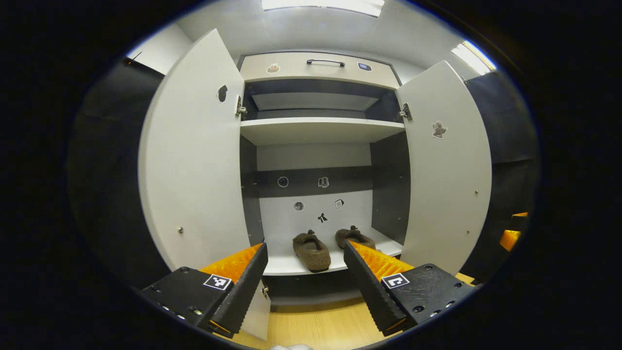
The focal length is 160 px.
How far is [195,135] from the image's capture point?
0.156m

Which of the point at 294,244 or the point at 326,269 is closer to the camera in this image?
the point at 326,269

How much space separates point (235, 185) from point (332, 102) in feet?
1.671

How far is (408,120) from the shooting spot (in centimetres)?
36.9

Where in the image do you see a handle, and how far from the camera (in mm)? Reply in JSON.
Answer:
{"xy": [326, 61], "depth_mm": 358}

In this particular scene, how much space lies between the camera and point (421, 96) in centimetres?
28.2

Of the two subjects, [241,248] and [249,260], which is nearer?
[249,260]

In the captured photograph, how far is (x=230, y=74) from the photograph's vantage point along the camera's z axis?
229mm

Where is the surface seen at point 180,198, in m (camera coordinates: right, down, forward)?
(-0.142, 0.025, 0.126)

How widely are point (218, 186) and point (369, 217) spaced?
0.657 meters

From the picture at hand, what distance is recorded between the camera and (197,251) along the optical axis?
13.5 cm

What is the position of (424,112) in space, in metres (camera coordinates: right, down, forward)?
(0.305, -0.199, 0.291)

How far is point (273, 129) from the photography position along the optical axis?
399mm

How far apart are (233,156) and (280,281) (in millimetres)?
571

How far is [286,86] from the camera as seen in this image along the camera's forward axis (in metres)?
0.403

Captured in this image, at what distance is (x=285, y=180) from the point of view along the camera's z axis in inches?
24.53

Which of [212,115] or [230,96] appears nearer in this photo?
[212,115]

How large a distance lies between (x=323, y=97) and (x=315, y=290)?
32.24 inches
